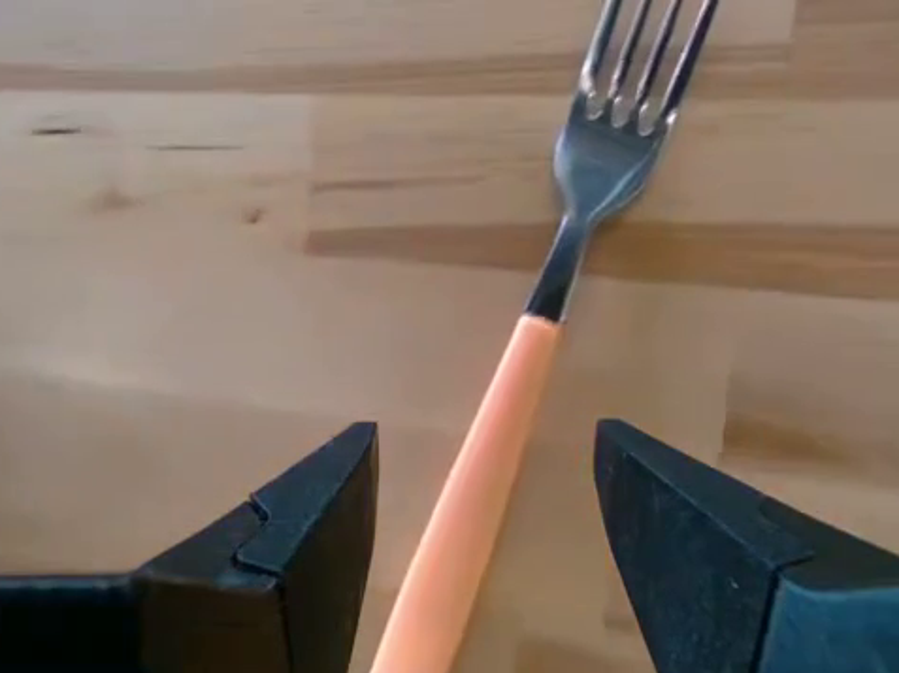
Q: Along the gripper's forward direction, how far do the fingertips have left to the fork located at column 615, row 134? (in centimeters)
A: Roughly 6.2cm
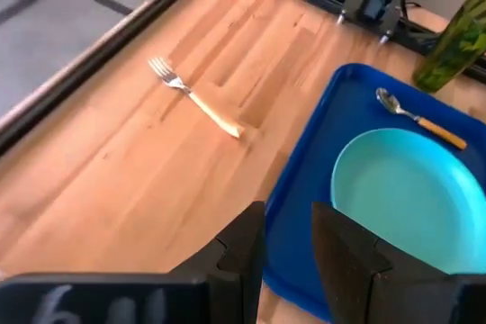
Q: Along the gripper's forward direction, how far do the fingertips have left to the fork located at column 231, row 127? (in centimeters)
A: Roughly 35.8cm
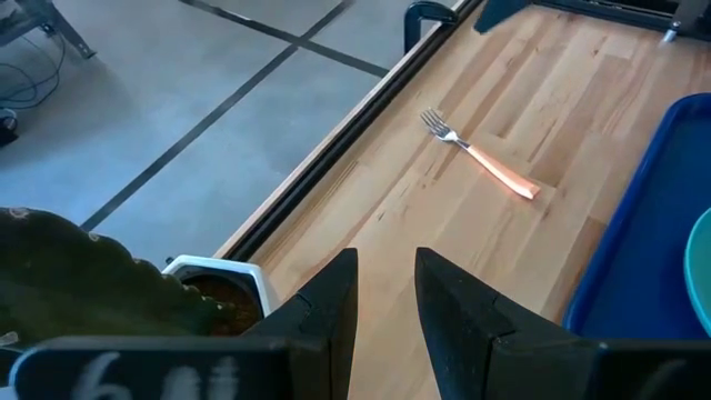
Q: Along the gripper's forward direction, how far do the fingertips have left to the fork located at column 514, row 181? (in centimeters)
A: Roughly 35.4cm
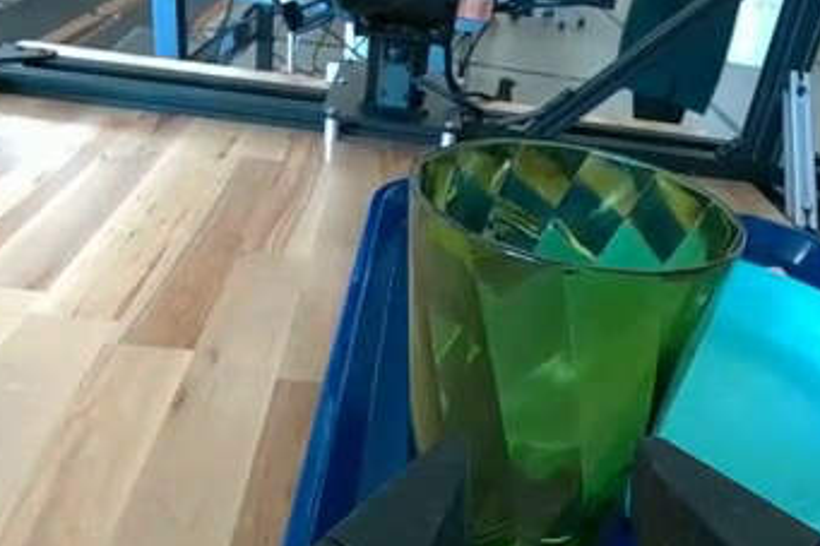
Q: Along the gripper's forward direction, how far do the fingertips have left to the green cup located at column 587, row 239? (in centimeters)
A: Roughly 14.5cm
